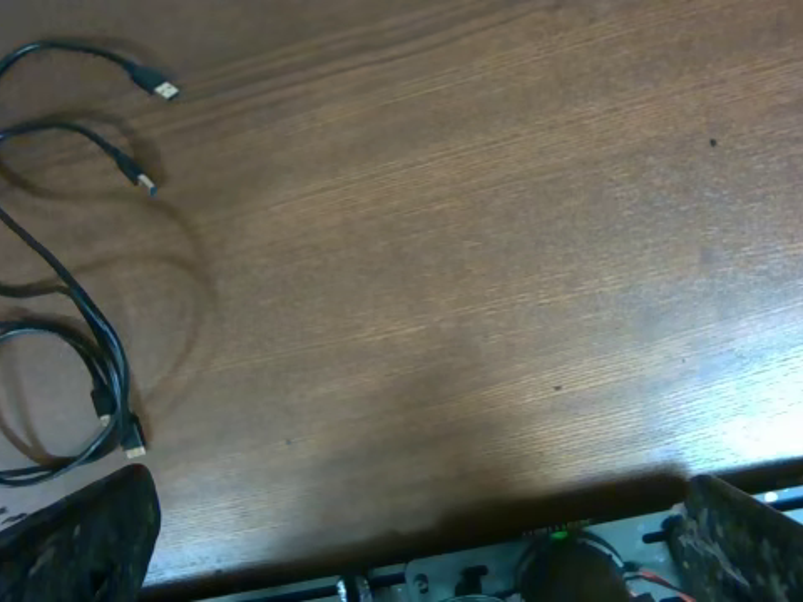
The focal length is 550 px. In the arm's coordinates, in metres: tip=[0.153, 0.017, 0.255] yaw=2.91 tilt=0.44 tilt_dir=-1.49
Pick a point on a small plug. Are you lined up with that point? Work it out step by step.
Small plug: pixel (148, 77)
Where the gripper would land: (483, 346)
Error right in the image ≈ -0.244 m
Error up in the image ≈ 0.191 m
Image right, in the arm's axes = (cos(yaw), sin(yaw)) = (cos(2.91), sin(2.91)) = (-0.973, 0.230)
Image up, in the arm's axes = (-sin(yaw), cos(yaw)) = (-0.230, -0.973)
Move = error right × image right + error up × image up = -0.244 × (-0.973, 0.230) + 0.191 × (-0.230, -0.973) = (0.193, -0.242) m
Goal = tip + move = (0.153, 0.017) + (0.193, -0.242) = (0.346, -0.225) m
Length of the move = √(0.193² + (-0.242)²) = 0.310 m
Lined up (within 0.02 m)? 0.310 ≥ 0.02, so no
